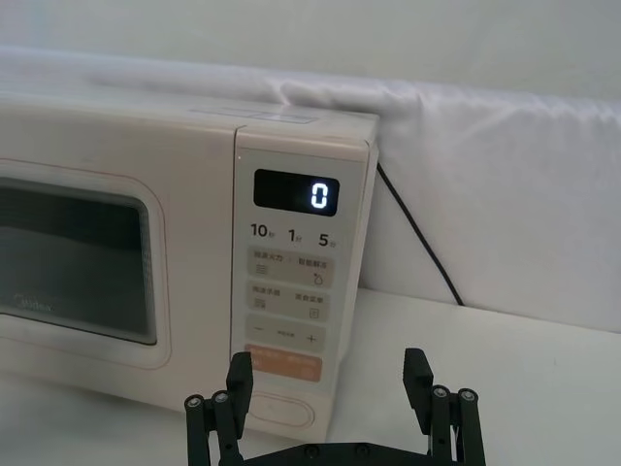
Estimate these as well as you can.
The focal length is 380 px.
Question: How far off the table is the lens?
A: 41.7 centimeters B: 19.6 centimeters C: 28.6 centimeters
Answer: C

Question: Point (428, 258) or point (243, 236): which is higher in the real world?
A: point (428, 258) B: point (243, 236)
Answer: B

